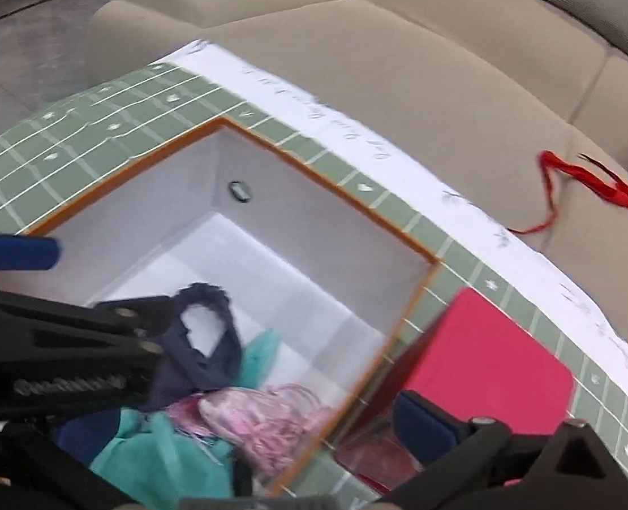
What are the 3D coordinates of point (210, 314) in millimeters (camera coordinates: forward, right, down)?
(353, -88, 51)

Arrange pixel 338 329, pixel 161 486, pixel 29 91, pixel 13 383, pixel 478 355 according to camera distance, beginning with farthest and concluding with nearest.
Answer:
pixel 29 91 → pixel 338 329 → pixel 478 355 → pixel 161 486 → pixel 13 383

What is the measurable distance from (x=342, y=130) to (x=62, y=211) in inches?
16.42

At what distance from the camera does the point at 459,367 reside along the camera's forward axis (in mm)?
246

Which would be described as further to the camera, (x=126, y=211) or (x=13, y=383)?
(x=126, y=211)

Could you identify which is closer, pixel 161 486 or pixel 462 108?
pixel 161 486

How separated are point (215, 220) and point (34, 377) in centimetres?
34.1

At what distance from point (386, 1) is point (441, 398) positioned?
119.1 centimetres

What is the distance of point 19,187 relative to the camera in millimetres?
381

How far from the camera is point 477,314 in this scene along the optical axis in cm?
27.6

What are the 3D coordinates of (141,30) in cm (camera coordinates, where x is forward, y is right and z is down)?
(74.4, -33.9, -48.0)

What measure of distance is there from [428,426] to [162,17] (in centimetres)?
91.7

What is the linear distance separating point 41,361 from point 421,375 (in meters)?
0.204

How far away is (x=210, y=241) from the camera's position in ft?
1.312

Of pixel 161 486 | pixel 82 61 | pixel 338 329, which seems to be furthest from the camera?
pixel 82 61

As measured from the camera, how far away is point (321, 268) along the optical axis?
0.383m

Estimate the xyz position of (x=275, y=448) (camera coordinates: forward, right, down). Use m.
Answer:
(0.247, -0.022, 0.122)

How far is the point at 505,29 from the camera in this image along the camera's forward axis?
960 millimetres

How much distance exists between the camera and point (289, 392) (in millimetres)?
328

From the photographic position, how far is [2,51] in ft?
4.268

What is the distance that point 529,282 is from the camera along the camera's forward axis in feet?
1.623

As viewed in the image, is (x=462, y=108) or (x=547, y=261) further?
(x=462, y=108)

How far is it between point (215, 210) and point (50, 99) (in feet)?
3.749
